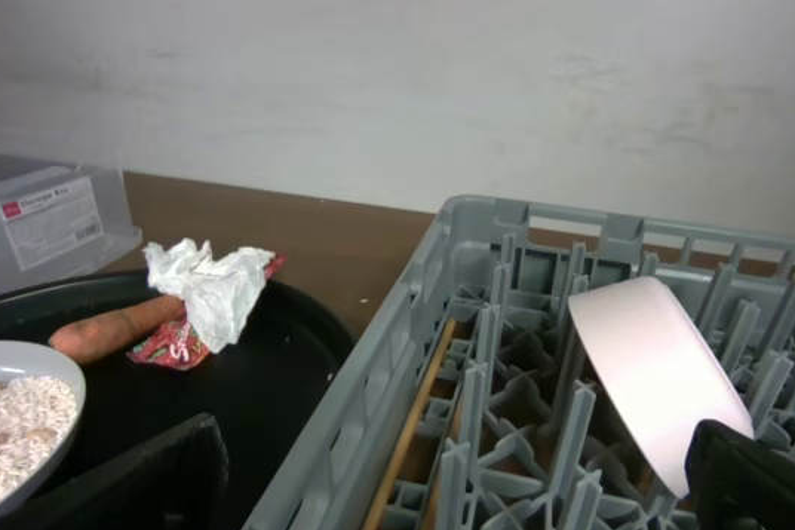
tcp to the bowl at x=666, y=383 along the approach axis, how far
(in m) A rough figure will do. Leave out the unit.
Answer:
0.11
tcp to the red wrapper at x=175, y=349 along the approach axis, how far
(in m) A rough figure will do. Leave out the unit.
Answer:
0.23
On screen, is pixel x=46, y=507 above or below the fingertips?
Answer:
below
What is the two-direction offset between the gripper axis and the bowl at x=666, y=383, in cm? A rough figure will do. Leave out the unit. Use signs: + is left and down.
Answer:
[-10, 7]
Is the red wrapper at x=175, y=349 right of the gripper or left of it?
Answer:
left
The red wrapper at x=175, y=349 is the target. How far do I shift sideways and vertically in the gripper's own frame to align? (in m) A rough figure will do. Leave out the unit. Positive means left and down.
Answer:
[0.21, 0.14]
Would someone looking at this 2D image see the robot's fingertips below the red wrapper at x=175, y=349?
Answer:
yes
